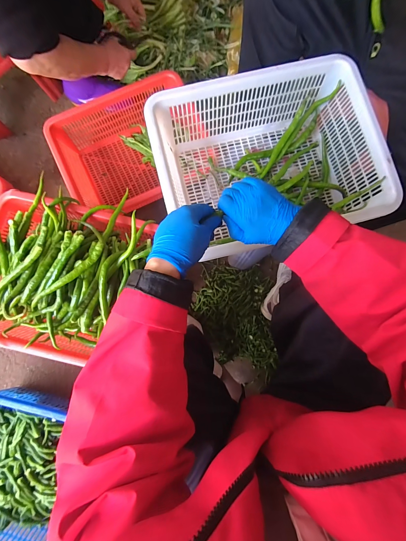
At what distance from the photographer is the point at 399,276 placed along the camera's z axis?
0.272 m

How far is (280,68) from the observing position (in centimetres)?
50.3

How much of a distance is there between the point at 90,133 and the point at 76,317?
26.57 inches

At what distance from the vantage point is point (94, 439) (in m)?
0.210

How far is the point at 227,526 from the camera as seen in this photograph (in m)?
0.154

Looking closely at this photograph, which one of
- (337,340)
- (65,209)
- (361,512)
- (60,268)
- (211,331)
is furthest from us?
(211,331)

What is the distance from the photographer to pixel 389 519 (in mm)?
135

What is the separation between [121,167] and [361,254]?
32.14 inches

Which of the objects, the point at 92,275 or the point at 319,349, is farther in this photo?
the point at 92,275

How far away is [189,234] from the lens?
26.9 centimetres

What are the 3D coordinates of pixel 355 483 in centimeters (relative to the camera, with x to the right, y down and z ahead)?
(10.1, 14.2, 15.2)

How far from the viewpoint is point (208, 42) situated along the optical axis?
86.0cm

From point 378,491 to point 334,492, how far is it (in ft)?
0.085

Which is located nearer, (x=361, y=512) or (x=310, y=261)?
(x=361, y=512)

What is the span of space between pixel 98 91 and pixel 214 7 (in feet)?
1.784

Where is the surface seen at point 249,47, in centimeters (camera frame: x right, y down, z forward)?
(11.1, -52.6, 57.1)

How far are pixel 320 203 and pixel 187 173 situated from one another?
1.215ft

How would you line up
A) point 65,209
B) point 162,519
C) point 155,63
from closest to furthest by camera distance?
point 162,519, point 65,209, point 155,63

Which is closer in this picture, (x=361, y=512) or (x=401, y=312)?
(x=361, y=512)

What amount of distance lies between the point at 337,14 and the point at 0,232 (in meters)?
0.886

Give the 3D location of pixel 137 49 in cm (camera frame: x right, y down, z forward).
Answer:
(-23.2, -78.3, 86.1)

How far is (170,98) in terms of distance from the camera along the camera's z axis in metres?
0.494

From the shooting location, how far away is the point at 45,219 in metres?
0.540
